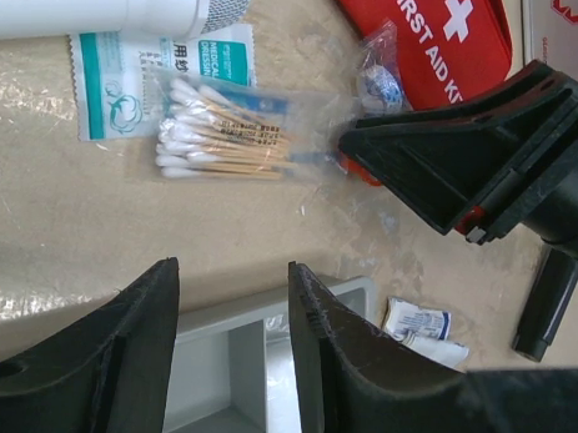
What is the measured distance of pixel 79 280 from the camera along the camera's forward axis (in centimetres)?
22.5

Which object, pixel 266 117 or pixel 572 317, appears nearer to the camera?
pixel 266 117

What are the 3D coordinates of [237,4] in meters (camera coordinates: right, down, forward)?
(-0.023, -0.096, 0.214)

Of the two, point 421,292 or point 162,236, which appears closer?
point 162,236

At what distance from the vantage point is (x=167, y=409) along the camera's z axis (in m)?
0.264

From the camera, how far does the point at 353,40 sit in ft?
1.056

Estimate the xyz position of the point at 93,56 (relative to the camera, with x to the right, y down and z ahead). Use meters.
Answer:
(-0.089, -0.072, 0.211)

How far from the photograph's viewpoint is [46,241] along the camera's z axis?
0.699ft

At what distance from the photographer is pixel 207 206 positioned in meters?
0.265

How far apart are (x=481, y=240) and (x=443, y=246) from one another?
0.147 meters

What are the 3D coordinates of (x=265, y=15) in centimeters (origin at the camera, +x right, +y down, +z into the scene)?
(-1.4, -11.6, 27.4)

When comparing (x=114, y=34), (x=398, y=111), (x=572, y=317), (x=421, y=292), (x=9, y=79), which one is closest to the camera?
(x=9, y=79)

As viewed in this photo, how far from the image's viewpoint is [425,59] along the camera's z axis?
13.06 inches

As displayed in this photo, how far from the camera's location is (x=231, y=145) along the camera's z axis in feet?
0.872

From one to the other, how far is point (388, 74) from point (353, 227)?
0.106m

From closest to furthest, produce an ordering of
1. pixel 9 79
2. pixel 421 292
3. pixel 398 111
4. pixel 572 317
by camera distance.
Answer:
pixel 9 79
pixel 398 111
pixel 421 292
pixel 572 317

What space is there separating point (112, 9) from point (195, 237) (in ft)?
0.405

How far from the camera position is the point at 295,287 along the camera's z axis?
0.123 meters

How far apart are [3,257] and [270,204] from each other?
0.146m

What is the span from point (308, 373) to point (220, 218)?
184 millimetres

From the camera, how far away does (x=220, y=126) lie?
0.841 feet

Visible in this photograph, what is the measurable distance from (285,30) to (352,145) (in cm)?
7.9

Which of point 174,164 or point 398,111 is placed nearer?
point 174,164
